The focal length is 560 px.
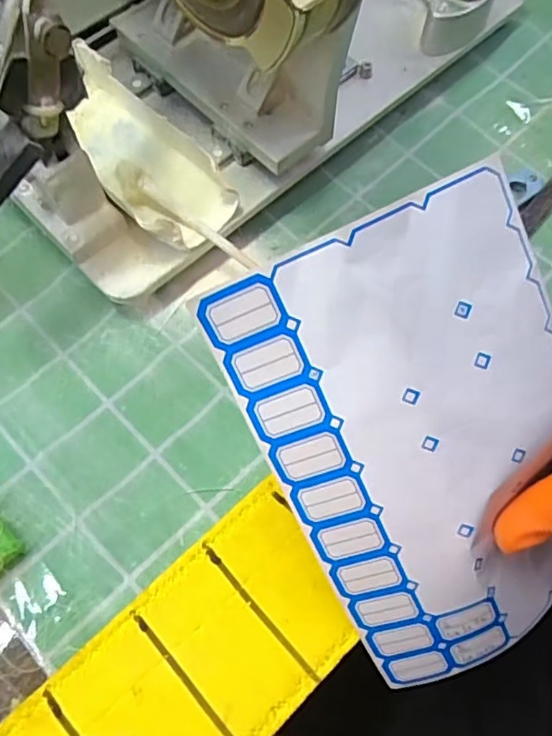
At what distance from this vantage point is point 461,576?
215 mm

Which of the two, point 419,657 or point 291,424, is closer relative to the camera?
point 291,424

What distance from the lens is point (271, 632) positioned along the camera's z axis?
23.7 cm

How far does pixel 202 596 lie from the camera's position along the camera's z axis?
0.799 ft

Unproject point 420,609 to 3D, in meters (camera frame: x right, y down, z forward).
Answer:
(0.060, 0.102, 0.225)

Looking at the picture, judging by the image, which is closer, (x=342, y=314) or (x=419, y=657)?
(x=342, y=314)

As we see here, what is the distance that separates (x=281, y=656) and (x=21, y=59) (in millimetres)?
251

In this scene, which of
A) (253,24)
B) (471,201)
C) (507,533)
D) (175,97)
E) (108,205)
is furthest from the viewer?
(175,97)

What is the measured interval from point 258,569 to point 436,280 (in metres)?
0.148

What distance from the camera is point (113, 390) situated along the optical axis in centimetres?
29.9

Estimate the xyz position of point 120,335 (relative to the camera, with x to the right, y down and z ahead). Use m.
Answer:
(-0.083, -0.015, 0.310)

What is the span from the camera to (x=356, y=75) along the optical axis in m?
0.357

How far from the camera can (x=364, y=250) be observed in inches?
7.29

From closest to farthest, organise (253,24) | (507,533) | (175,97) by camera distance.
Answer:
1. (507,533)
2. (253,24)
3. (175,97)

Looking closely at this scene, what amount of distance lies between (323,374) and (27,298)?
19.9cm

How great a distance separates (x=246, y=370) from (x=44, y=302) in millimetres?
167

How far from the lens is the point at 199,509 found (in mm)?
272

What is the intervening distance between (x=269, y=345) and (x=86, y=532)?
13.9 centimetres

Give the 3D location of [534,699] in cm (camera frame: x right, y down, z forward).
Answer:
(14.7, 19.0, 30.2)

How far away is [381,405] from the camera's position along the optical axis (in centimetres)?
19.7

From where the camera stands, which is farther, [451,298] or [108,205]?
[108,205]

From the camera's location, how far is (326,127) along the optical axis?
1.042 feet

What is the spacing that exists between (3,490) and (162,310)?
12.2cm
